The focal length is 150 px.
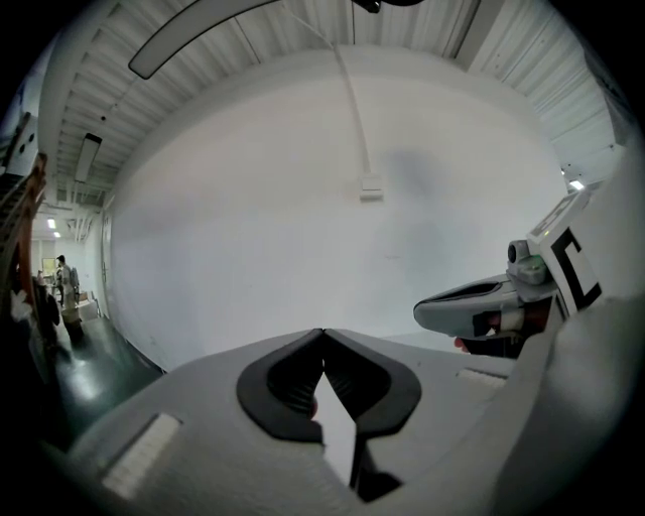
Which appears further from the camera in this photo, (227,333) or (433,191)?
(227,333)

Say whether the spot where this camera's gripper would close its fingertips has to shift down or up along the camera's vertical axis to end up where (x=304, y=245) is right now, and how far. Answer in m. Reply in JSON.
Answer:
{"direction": "up", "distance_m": 0.098}

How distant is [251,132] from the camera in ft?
1.986

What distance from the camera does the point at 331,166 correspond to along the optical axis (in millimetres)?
556

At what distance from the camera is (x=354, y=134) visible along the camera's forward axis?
21.06 inches

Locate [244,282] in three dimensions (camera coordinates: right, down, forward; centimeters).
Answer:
(-34.3, 11.5, 63.1)

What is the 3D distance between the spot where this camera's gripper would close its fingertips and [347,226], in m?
0.485

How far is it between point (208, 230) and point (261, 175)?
38.4 cm

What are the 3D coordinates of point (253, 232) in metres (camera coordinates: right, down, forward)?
(-0.291, -0.106, 0.615)

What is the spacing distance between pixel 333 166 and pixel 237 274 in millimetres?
622

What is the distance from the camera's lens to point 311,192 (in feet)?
1.875

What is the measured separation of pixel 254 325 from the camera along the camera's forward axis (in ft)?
2.072

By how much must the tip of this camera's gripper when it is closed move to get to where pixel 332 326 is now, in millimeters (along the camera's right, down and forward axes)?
(36, 223, 463)

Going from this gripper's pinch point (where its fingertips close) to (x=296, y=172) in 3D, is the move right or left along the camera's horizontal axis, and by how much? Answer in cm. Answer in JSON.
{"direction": "left", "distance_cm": 10.9}

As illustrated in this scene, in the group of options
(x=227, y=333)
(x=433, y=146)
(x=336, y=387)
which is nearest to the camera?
(x=336, y=387)

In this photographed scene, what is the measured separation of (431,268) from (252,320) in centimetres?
79.5

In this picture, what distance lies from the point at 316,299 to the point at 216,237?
0.565m

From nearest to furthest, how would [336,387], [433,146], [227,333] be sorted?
[336,387] < [433,146] < [227,333]

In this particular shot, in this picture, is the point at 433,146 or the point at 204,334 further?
the point at 204,334

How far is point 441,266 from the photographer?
0.504m

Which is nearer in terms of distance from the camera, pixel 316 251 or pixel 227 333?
pixel 316 251

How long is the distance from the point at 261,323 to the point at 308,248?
0.400 meters

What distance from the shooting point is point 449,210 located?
0.491 metres

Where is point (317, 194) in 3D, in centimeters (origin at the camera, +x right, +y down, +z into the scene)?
(-1.2, -24.8, 56.8)

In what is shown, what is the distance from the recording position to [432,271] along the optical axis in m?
0.511

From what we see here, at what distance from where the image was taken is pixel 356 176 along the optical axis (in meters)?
0.544

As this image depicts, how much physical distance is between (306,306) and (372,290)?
26.4 cm
